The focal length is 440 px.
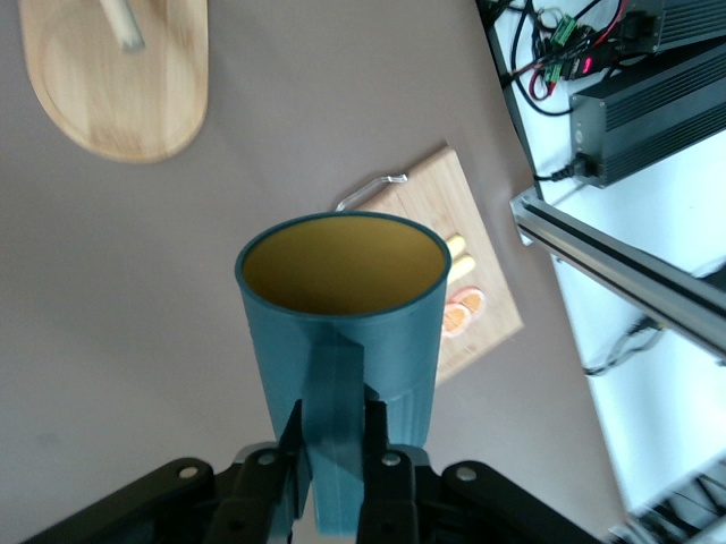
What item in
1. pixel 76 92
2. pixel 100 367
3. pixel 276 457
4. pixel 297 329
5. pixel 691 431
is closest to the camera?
pixel 276 457

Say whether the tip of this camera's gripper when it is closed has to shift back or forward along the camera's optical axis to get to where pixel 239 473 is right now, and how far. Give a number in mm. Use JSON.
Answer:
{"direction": "back", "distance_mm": 53}

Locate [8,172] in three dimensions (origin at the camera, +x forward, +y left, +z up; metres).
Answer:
(0.389, 0.319, 0.093)

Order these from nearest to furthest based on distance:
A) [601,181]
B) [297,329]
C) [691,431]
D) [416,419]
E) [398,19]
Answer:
[297,329]
[416,419]
[398,19]
[601,181]
[691,431]

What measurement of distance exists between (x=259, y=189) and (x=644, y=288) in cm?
40.2

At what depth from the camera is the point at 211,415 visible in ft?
1.945

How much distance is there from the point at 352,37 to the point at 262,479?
1.417 ft

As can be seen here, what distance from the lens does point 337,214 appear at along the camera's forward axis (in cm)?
18.6

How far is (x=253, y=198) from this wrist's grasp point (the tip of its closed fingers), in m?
0.360

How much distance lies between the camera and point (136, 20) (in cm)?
36.0

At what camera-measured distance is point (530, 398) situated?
0.825m

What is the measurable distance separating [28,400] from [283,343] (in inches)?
20.20

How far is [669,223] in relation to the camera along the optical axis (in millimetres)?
740

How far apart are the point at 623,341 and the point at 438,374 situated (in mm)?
419

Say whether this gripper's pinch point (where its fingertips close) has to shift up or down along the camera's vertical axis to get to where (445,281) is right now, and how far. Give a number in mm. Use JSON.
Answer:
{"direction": "up", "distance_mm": 61}

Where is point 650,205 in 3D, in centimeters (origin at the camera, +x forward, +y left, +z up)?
(70.2, -45.7, 11.5)

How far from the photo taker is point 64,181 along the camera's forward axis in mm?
406

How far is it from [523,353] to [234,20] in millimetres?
642

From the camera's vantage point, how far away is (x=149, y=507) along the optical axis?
0.317 ft

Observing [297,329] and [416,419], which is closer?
[297,329]

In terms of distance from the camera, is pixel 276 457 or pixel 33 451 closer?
pixel 276 457

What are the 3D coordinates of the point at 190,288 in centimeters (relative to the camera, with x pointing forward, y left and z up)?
(49.7, 20.0, -1.3)

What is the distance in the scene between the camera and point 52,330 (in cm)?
46.7

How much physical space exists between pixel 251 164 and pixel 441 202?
22.7 cm

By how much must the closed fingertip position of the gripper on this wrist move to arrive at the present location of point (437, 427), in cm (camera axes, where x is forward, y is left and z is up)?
(60.7, -13.5, -20.3)

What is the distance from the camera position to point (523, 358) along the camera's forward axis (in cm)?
76.3

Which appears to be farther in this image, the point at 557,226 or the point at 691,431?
the point at 691,431
